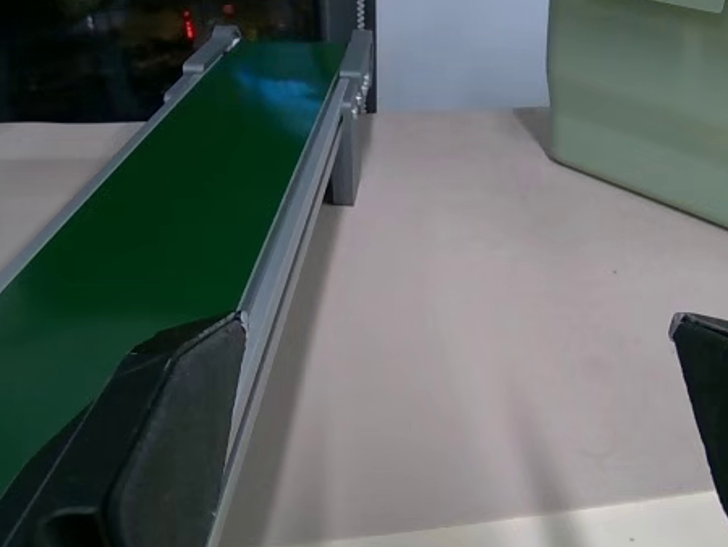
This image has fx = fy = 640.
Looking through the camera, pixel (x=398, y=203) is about 0.396 metres away.
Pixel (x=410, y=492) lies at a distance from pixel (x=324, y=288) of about 0.129 metres.
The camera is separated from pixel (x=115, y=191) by 0.275 metres.
